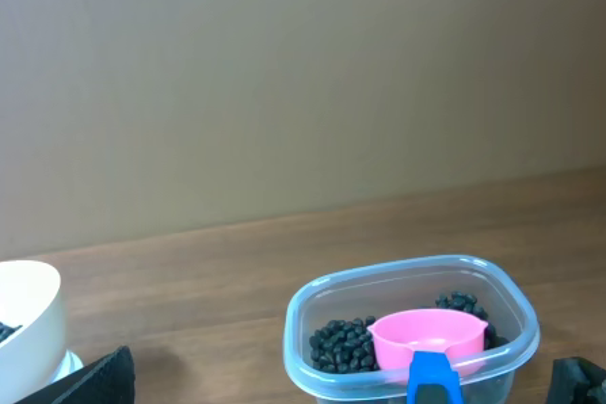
1. The bowl located at (4, 292) — how far ahead of the fingertips along the approach axis?
232 mm.
2. Camera-to-pink scoop range?
307 mm.
